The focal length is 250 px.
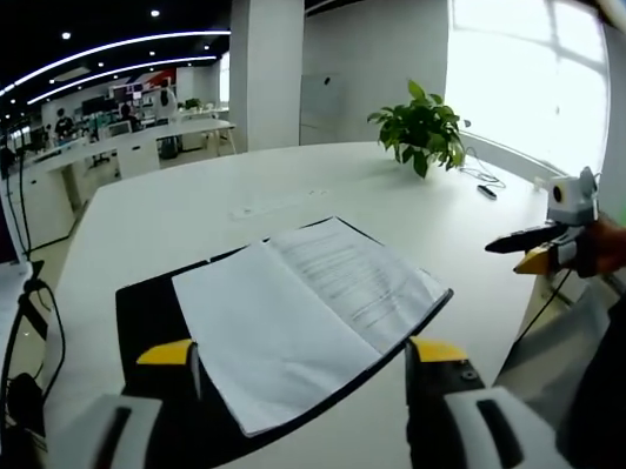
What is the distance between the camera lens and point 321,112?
10.748 feet

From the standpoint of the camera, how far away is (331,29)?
266.3 cm

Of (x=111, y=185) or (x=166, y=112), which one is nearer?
(x=111, y=185)

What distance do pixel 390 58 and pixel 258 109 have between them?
1684mm

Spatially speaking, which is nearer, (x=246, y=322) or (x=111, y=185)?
(x=246, y=322)

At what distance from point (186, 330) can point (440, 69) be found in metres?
2.836

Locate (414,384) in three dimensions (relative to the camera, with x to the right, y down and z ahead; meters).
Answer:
(0.037, 0.054, 0.071)

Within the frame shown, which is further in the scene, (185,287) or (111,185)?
(111,185)

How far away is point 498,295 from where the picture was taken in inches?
14.28

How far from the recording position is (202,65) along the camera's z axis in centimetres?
546.6

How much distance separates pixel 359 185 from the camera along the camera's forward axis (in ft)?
2.584

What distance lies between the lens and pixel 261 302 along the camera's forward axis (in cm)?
33.9

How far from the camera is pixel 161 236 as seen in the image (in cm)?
46.9

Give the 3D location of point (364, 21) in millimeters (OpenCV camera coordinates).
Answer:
(700, -2722, 2254)

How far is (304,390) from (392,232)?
1.316ft

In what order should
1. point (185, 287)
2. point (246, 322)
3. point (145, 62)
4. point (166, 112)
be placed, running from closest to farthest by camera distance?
point (246, 322) < point (185, 287) < point (166, 112) < point (145, 62)

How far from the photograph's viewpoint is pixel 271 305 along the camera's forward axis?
0.337 meters

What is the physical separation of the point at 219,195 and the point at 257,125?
92.89 inches

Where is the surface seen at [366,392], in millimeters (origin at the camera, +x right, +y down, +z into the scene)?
(63, 179, 236)

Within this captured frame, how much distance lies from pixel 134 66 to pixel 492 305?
7.801m

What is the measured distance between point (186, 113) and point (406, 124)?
16.534 feet

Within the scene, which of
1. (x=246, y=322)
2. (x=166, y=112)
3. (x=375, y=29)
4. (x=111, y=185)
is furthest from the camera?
(x=166, y=112)

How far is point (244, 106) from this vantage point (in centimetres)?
252.4
